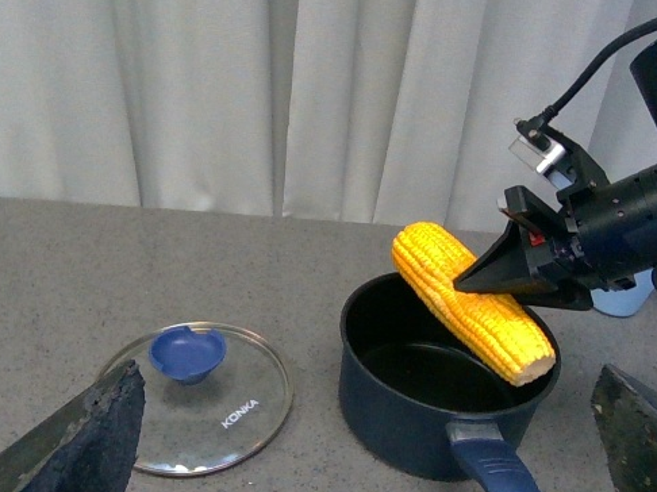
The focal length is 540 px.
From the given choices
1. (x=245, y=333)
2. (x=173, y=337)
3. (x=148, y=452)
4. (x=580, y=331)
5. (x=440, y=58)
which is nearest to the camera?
(x=148, y=452)

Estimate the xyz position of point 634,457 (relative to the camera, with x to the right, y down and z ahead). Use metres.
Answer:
(0.050, 0.034, 0.086)

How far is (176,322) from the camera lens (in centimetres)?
53.6

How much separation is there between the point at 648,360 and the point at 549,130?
0.34 m

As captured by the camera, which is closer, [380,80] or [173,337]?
[173,337]

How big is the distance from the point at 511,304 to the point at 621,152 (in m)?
0.46

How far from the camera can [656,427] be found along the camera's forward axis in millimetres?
81

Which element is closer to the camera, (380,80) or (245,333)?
(245,333)

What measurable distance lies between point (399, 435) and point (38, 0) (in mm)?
606

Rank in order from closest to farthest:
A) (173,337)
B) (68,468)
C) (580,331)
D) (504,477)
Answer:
1. (68,468)
2. (504,477)
3. (173,337)
4. (580,331)

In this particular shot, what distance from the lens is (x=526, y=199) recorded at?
32.2 cm

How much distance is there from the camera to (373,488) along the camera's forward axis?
388 millimetres

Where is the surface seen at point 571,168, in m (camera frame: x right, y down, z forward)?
(0.147, -0.047, 0.333)

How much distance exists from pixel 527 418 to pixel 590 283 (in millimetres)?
111

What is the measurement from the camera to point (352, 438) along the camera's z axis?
42.6 cm

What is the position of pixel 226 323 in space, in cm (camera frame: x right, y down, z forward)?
(-10.3, 7.9, 53.8)

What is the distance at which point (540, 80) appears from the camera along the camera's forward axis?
65.1 cm

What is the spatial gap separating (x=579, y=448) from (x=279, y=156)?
0.48 m

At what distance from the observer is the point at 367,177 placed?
0.72 meters

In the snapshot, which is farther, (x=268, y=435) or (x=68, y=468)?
(x=268, y=435)

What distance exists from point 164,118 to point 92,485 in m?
0.66

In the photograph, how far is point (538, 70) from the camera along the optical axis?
646 millimetres

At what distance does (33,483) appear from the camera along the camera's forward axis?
65 mm
